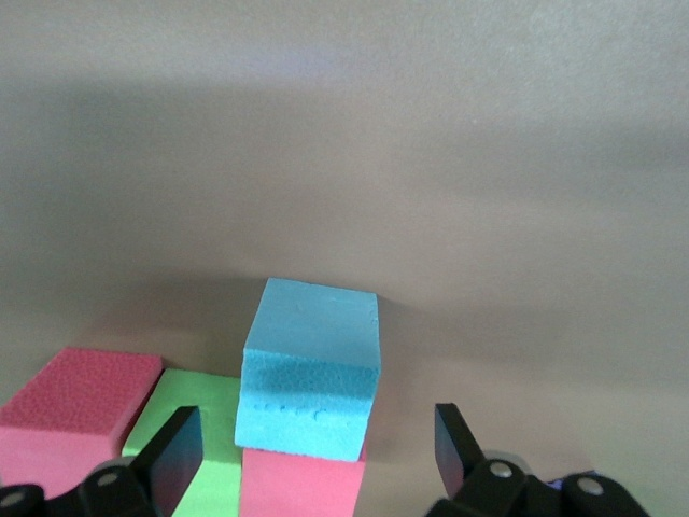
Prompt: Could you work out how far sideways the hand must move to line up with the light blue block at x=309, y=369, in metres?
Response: left by 0.005 m

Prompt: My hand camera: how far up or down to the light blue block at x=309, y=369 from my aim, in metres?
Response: up by 0.014 m

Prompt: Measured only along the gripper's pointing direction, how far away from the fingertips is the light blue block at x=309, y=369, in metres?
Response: 0.009 m

